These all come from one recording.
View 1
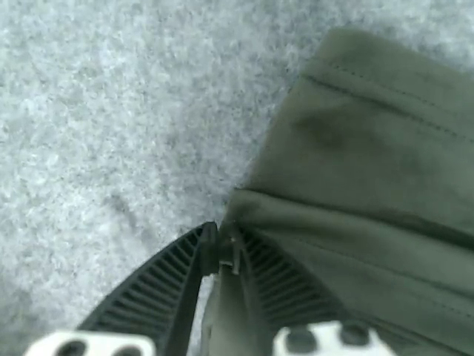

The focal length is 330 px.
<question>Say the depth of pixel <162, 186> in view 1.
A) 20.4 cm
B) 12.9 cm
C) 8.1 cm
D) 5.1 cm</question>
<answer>B</answer>
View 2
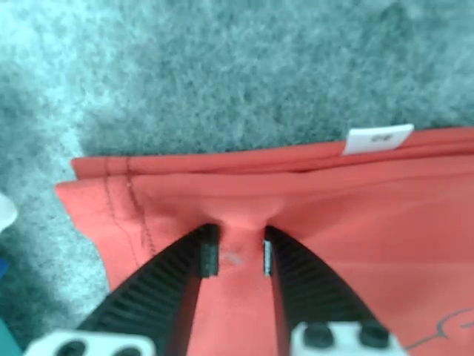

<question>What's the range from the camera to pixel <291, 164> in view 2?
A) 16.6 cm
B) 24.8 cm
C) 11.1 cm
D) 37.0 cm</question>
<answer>C</answer>
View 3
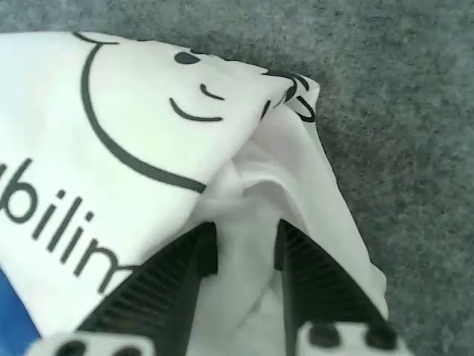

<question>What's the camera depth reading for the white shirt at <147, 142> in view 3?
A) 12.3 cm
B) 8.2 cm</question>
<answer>A</answer>
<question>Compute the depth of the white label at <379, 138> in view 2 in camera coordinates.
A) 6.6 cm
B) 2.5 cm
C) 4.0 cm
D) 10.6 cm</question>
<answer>D</answer>
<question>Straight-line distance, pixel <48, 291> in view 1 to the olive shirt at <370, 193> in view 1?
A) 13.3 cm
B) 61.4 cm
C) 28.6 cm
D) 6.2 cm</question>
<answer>A</answer>
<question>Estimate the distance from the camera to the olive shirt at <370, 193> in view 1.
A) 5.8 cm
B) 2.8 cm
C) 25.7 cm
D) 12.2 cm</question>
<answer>D</answer>
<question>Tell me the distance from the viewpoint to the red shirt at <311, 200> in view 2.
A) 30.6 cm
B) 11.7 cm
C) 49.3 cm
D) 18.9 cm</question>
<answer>B</answer>
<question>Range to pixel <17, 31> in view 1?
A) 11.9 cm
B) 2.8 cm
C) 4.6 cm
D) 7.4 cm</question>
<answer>A</answer>
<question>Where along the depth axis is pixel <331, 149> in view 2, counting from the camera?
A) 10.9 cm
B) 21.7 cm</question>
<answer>A</answer>
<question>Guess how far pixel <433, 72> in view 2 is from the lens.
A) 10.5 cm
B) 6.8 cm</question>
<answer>A</answer>
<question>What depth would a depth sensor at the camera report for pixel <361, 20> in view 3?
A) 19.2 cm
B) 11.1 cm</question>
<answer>A</answer>
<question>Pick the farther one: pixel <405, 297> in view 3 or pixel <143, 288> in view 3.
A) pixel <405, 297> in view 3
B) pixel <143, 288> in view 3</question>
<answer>A</answer>
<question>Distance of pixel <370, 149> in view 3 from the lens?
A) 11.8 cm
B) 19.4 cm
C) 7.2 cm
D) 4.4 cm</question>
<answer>B</answer>
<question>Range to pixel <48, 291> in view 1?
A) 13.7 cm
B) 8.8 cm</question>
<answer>A</answer>
